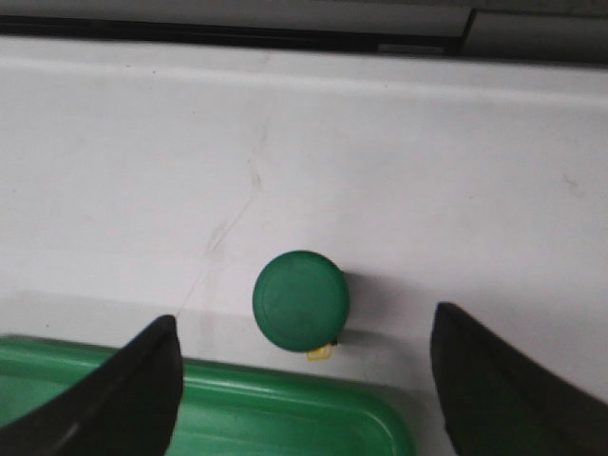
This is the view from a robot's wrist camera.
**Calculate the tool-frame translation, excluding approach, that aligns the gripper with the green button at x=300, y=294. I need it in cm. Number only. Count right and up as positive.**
(-0.4, -2.3)

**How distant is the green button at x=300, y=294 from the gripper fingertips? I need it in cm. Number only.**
6.9

